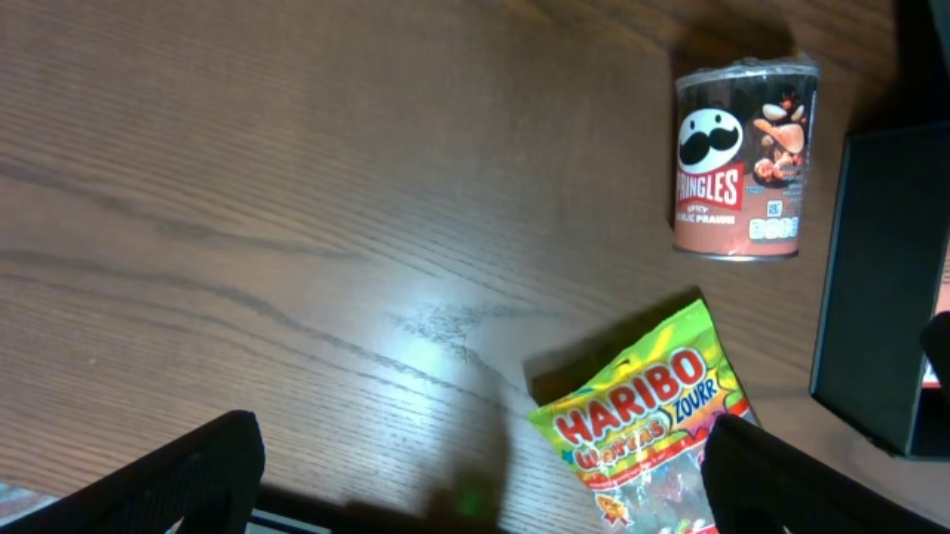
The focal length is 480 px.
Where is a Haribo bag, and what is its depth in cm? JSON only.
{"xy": [628, 427], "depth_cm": 32.4}
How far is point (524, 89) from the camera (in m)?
0.31
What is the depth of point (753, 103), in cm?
24.5
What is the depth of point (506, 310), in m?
0.34
